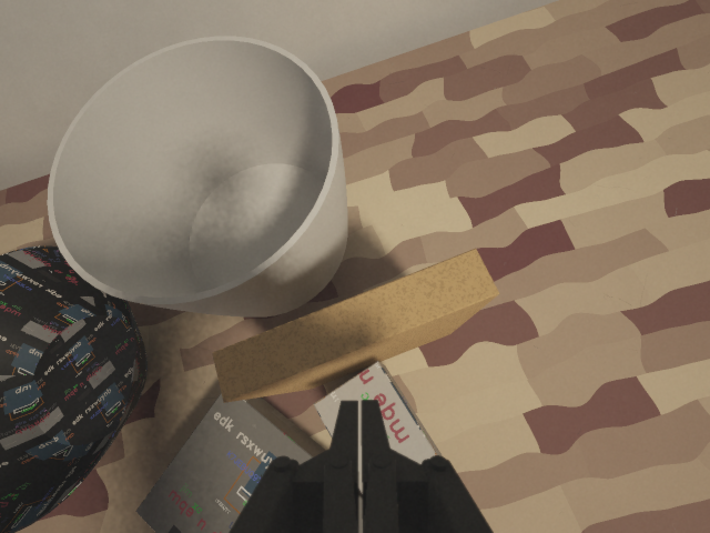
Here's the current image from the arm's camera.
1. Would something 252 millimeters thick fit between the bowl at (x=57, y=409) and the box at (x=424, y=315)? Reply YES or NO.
NO
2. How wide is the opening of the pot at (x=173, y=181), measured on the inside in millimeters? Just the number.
225
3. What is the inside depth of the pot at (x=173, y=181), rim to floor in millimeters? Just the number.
161
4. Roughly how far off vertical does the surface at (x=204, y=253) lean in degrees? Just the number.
90
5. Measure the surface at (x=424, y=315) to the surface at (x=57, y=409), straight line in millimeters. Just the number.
447
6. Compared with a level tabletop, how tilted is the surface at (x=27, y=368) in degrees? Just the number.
58
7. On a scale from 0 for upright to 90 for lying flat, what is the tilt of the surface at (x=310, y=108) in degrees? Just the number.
5
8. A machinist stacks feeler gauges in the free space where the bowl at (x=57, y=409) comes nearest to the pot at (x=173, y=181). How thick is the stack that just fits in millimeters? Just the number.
20
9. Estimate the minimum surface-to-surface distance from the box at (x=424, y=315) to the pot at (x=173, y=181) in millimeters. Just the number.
43
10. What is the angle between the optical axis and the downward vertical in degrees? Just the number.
18
